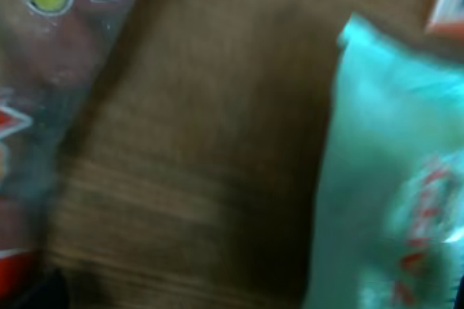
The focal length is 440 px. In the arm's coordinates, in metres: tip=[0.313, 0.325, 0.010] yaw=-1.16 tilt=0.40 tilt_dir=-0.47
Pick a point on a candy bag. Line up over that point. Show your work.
Candy bag: at (452, 182)
Spot straight below the gripper: (233, 249)
Gap right in the image: about 0.039 m
Gap up in the image: about 0.024 m
Image right, in the arm's axes = (cos(yaw), sin(yaw)) = (cos(-1.16), sin(-1.16)) = (0.399, -0.917)
Image up, in the arm's axes = (-sin(yaw), cos(yaw)) = (0.917, 0.399)
Move = gap right * image right + gap up * image up = 0.039 * (0.399, -0.917) + 0.024 * (0.917, 0.399) = (0.038, -0.026) m
Goal = tip + move = (0.313, 0.325) + (0.038, -0.026) = (0.351, 0.299) m
Distance to move = sqrt(0.038^2 + (-0.026)^2) = 0.046 m
Lined up to begin with (within 0.02 m)? 0.046 >= 0.02, so no
